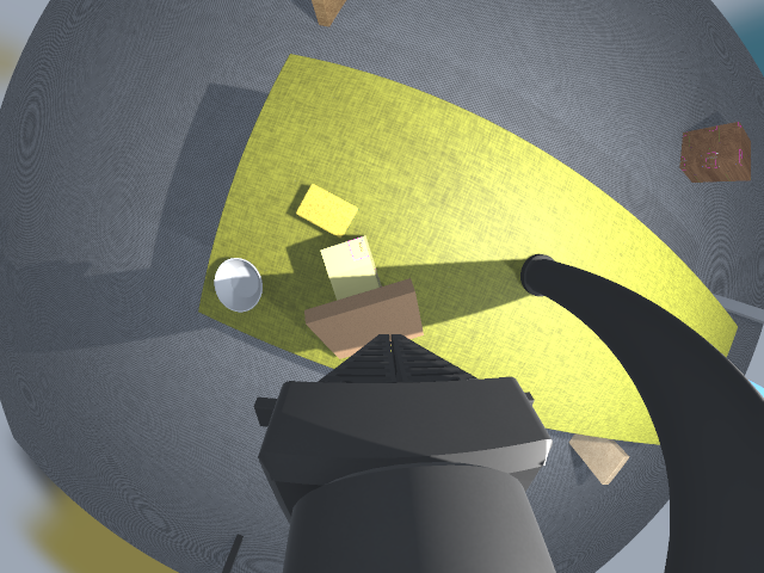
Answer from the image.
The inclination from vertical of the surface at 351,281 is 90 degrees.
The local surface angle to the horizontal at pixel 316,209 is 0 degrees.
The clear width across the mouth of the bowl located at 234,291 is 10 cm.
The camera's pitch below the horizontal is 79 degrees.
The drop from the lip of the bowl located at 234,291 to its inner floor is 3 cm.
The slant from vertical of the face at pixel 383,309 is 45 degrees.
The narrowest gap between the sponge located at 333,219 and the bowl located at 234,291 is 13 cm.
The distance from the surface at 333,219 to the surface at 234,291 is 26 cm.
